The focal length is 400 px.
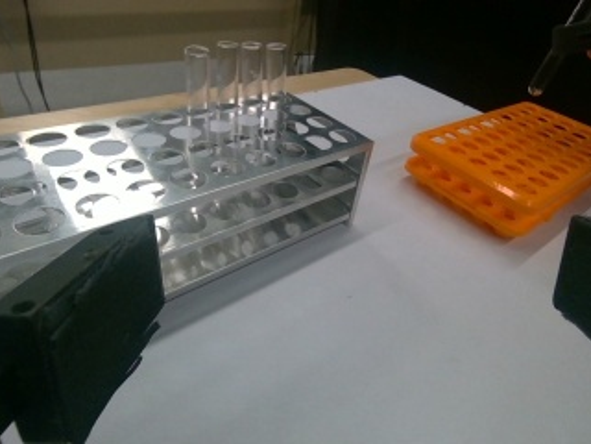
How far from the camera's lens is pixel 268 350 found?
0.224 metres

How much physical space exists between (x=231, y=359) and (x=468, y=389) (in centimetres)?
13.2

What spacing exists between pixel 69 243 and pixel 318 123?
0.620ft

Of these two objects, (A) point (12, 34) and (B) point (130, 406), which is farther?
(A) point (12, 34)

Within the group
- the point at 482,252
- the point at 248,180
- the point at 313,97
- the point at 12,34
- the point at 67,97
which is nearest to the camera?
the point at 248,180

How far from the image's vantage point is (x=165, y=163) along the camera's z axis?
0.738 feet

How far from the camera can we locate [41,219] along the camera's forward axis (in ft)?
0.589

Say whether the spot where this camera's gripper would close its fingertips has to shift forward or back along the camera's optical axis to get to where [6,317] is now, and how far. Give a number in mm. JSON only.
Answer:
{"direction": "back", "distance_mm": 54}

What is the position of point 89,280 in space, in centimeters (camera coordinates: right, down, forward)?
(-3.4, 1.0, 6.8)

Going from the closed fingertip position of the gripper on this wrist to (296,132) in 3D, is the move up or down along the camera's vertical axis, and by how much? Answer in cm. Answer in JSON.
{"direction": "up", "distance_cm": 6.3}

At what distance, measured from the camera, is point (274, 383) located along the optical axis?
0.685ft

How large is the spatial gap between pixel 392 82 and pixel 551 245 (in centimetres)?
38.3

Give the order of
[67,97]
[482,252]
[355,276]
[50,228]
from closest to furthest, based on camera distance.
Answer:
[50,228] → [355,276] → [482,252] → [67,97]

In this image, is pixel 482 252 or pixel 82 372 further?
pixel 482 252

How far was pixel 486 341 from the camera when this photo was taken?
0.247m

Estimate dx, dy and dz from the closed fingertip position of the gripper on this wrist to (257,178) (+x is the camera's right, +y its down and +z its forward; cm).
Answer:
(-3.6, -2.6, 11.6)

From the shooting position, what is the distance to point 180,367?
210 mm

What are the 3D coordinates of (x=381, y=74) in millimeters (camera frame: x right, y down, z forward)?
(320, -545, 1471)

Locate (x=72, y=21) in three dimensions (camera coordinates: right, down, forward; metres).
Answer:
(-0.721, -0.652, 1.330)

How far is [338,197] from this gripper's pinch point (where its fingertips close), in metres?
0.194

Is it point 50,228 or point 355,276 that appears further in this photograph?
point 355,276

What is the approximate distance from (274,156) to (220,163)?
0.111ft

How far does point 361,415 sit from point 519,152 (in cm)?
28.8

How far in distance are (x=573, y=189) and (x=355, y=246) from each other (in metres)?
0.218

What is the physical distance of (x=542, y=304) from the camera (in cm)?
27.9

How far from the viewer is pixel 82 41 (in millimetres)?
1375

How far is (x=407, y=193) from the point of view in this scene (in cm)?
37.3
